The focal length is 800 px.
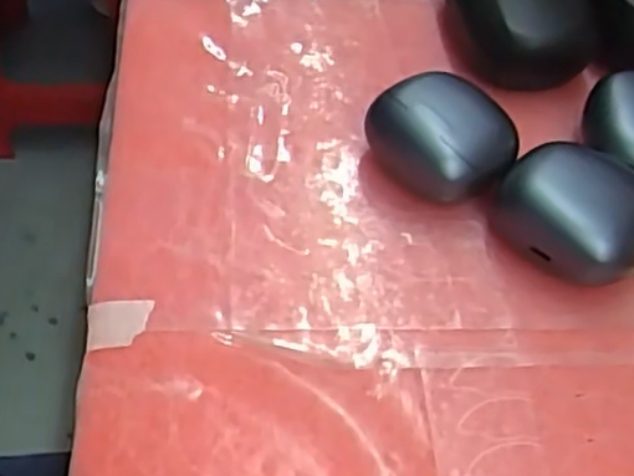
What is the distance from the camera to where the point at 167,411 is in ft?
0.879

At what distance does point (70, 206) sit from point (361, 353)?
98.2 cm

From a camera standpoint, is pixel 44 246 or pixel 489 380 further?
pixel 44 246

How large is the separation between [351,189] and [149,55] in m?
0.120

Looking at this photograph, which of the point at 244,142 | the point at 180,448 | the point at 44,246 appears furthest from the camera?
the point at 44,246

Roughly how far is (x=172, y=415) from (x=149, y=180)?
105 millimetres

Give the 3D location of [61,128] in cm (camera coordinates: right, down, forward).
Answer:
(-38.9, -16.7, 121.0)

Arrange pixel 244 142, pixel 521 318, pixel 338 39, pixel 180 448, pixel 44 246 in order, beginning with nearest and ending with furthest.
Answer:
1. pixel 180 448
2. pixel 521 318
3. pixel 244 142
4. pixel 338 39
5. pixel 44 246

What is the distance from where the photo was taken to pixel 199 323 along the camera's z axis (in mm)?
288

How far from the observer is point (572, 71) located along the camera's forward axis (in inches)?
14.32

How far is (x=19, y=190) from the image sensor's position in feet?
4.021

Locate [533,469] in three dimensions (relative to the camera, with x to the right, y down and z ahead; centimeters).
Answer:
(7.1, 7.5, 26.3)

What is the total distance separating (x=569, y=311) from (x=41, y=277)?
97.1 cm

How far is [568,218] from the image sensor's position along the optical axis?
0.969 feet

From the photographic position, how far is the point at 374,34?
393 mm

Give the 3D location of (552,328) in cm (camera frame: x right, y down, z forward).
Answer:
(8.6, 3.3, 29.6)

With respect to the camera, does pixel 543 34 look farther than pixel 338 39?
No

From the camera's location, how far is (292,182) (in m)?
0.331

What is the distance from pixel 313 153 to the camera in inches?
13.37

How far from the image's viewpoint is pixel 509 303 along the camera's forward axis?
301mm

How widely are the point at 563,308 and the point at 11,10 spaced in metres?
1.394

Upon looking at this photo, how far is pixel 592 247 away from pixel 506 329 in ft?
0.139

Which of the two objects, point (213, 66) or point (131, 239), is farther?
point (213, 66)
